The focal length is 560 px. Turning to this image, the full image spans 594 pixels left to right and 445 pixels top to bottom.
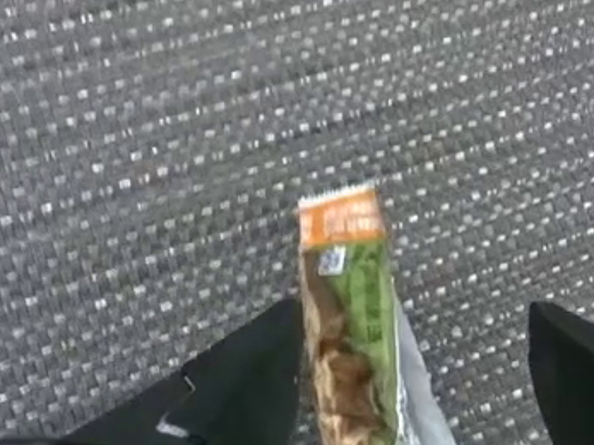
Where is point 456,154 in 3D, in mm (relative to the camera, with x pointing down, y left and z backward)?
(-21, -49, -165)

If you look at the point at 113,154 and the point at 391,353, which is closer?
the point at 391,353

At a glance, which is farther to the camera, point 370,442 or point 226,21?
point 226,21

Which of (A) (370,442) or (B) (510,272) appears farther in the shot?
(B) (510,272)

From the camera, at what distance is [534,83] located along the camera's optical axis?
17.0 centimetres

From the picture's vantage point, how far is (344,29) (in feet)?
0.557

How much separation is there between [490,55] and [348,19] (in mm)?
46

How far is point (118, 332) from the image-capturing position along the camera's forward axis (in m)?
0.154

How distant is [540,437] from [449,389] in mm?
31

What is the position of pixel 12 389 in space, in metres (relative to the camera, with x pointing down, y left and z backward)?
(0.043, 0.072, -0.151)

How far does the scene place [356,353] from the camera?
0.127 metres

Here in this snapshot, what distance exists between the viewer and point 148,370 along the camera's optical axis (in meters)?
0.153

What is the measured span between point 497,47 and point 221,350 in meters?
0.138

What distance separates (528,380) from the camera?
155mm

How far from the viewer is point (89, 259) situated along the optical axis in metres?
0.157

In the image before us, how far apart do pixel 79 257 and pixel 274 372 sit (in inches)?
3.58

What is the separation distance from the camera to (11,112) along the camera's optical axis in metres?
0.162

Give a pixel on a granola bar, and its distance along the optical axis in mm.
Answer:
[348,363], 127 mm
